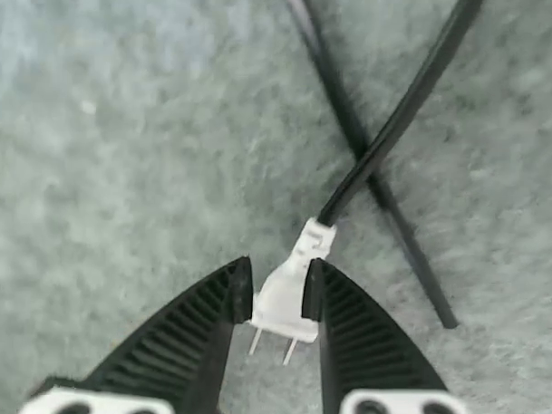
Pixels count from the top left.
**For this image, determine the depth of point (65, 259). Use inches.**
5.5 inches

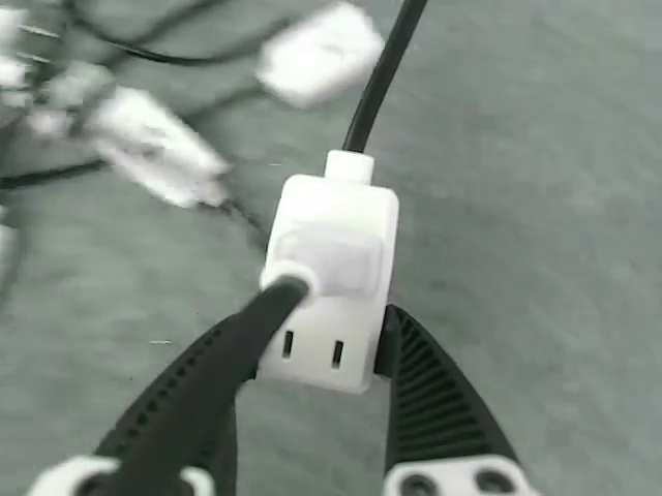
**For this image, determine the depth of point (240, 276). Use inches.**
8.8 inches

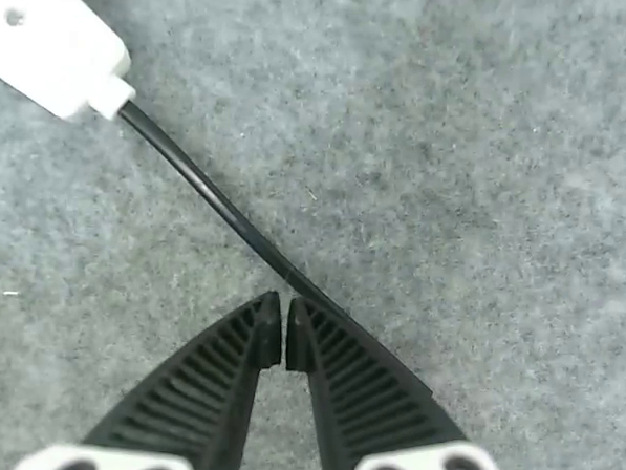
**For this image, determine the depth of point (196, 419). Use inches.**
3.4 inches

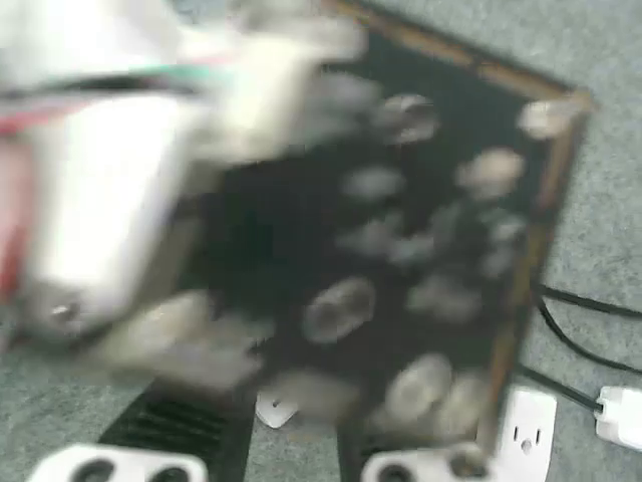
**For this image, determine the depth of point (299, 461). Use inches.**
8.2 inches

